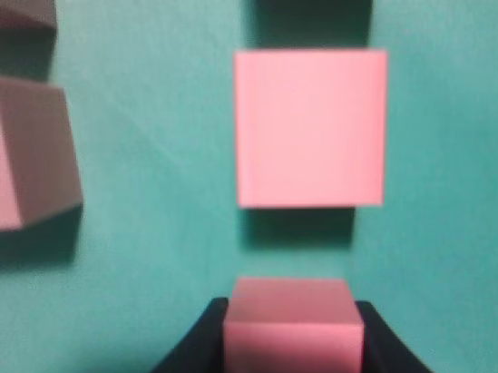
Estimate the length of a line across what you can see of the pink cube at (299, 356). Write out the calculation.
True size: about 3.0 cm
Edge pixels: (223, 356), (363, 356)
Size in pixels = 363 - 223 = 140 px
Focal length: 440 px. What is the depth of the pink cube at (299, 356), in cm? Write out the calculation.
Distance from the camera = focal length * true size / size in pixels = 440 * 3.0 / 140 = 9.4 cm
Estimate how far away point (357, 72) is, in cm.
8.5
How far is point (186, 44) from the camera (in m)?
0.110
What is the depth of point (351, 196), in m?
0.091
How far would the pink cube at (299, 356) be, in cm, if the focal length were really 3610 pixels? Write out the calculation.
Distance from the camera = focal length * true size / size in pixels = 3610 * 3.0 / 140 = 77.4 cm
